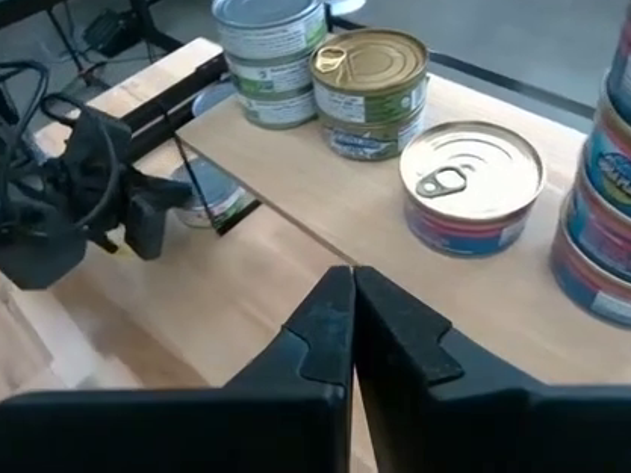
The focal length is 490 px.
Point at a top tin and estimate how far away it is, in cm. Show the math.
Location: (471, 165)
Edges: (400, 170), (543, 170)
Apparent span = 543 - 400 = 143 px
Real span ~ 8.8 cm
Depth = focal length * real span / apparent span = 490 * 8.8 / 143 = 30.2 cm
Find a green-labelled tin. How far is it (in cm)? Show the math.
Location: (369, 64)
Edges: (312, 76), (425, 76)
Apparent span = 425 - 312 = 113 px
Real span ~ 8.0 cm
Depth = focal length * real span / apparent span = 490 * 8.0 / 113 = 34.7 cm
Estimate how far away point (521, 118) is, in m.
0.39
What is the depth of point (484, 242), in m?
0.30
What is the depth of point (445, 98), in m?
0.42
